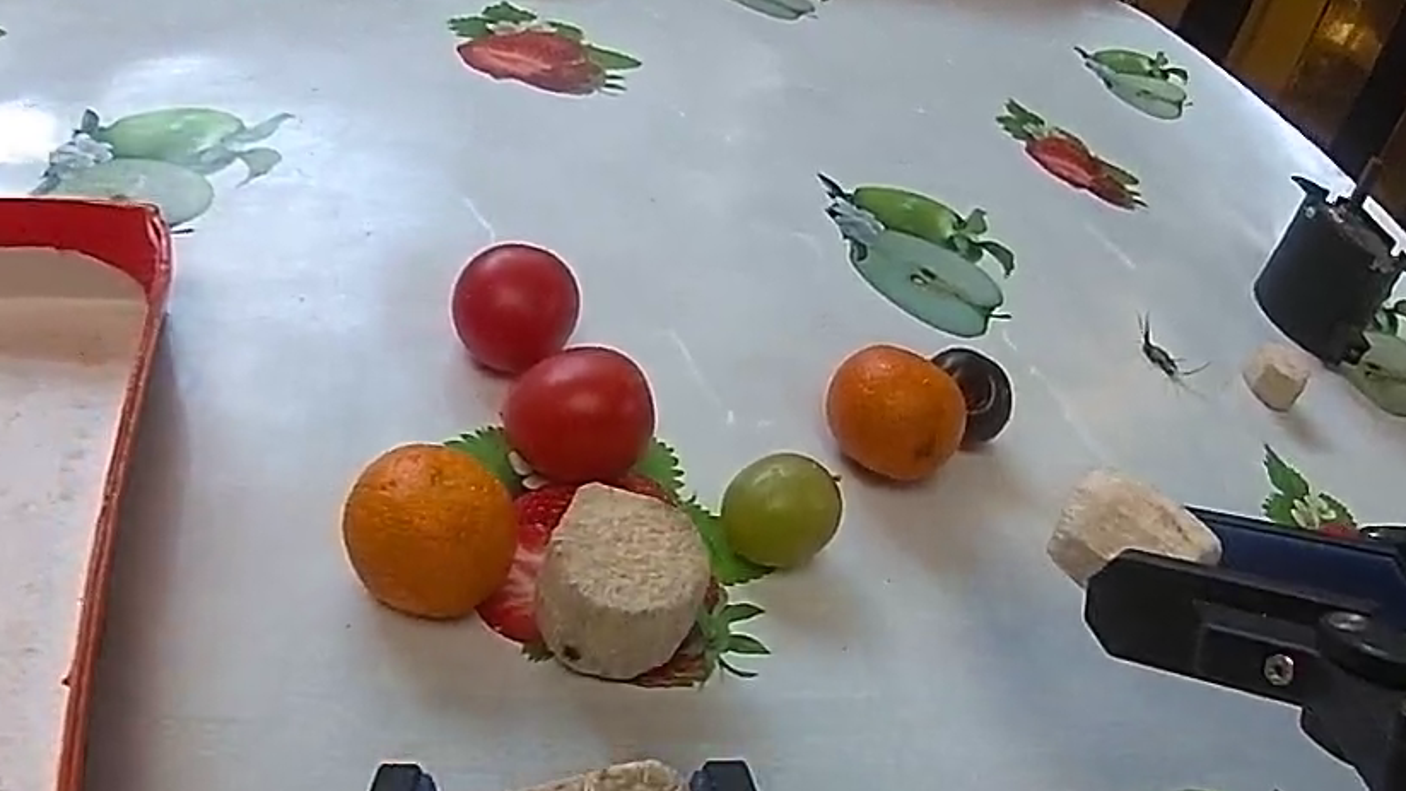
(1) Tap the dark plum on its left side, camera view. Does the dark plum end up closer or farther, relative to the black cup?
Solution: Closer
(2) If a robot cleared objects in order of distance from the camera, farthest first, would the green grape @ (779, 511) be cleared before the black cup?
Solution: No
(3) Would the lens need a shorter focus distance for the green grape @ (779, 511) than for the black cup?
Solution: Yes
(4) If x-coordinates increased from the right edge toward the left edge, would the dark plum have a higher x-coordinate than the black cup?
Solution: Yes
